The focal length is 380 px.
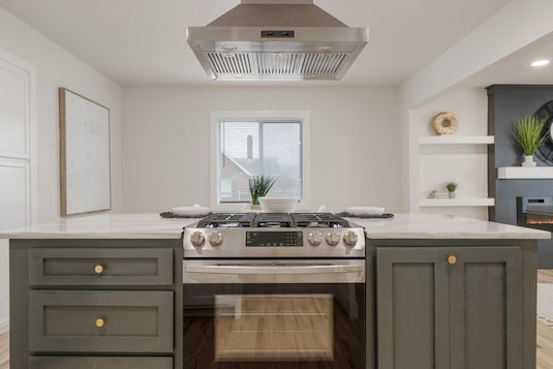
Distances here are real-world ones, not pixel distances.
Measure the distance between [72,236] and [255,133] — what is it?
3790 mm

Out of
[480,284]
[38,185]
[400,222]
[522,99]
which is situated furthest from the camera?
[522,99]

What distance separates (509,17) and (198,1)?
2263mm

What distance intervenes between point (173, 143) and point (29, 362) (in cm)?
376

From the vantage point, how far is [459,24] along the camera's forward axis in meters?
3.12

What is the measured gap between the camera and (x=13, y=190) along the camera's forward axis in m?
2.93

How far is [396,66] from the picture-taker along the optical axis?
4.28 meters

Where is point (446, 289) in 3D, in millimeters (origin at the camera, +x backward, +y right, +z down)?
(-1603, 715, 444)

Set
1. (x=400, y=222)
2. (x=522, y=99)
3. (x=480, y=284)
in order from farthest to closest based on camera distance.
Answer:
1. (x=522, y=99)
2. (x=400, y=222)
3. (x=480, y=284)

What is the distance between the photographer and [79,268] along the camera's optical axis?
1649 millimetres

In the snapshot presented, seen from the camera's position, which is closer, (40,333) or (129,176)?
(40,333)

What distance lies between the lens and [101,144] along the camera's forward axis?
4433 millimetres

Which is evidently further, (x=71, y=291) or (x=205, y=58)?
(x=205, y=58)

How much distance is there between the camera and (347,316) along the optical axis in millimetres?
1651

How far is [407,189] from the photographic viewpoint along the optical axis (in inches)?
191

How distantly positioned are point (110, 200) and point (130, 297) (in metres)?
3.44

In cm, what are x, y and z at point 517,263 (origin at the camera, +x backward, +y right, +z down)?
(-160, 101, 33)

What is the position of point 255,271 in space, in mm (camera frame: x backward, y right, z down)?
(-1613, -87, 366)

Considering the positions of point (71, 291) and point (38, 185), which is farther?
point (38, 185)

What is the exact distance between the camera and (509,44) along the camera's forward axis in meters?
2.74

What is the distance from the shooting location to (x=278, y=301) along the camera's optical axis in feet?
5.42

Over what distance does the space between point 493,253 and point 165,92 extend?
4.55 metres

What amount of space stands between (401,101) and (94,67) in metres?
3.80
